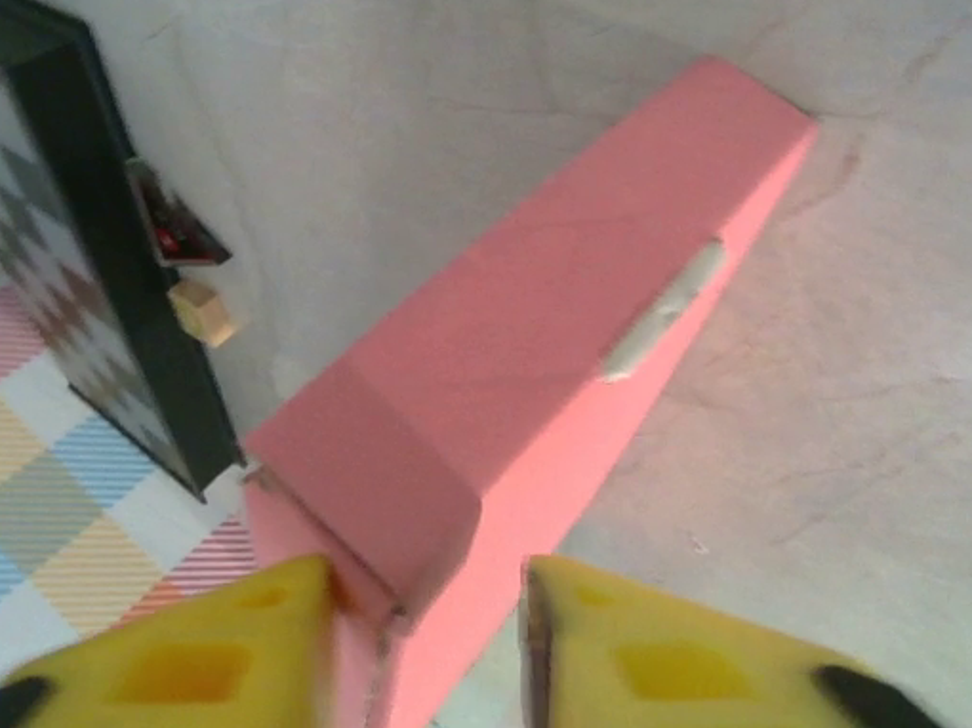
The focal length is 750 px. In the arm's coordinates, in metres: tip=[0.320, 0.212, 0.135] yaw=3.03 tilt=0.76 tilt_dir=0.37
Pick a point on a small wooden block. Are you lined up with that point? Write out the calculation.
Small wooden block: at (202, 313)
Spot straight below the gripper: (432, 593)
Error right in the picture: about -0.254 m
Error up in the picture: about -0.196 m, ignoring height (the point only appears above the landing spot because of the viewpoint)
Picture right, in the arm's axes = (cos(yaw), sin(yaw)) = (cos(3.03), sin(3.03)) = (-0.994, 0.111)
Picture up, in the arm's axes = (-sin(yaw), cos(yaw)) = (-0.111, -0.994)
Move = error right * picture right + error up * picture up = -0.254 * (-0.994, 0.111) + (-0.196) * (-0.111, -0.994) = (0.274, 0.167) m
Goal = tip + move = (0.320, 0.212) + (0.274, 0.167) = (0.594, 0.379) m
Distance to move = sqrt(0.274^2 + 0.167^2) = 0.321 m
Lined up (within 0.02 m)? 0.321 >= 0.02, so no
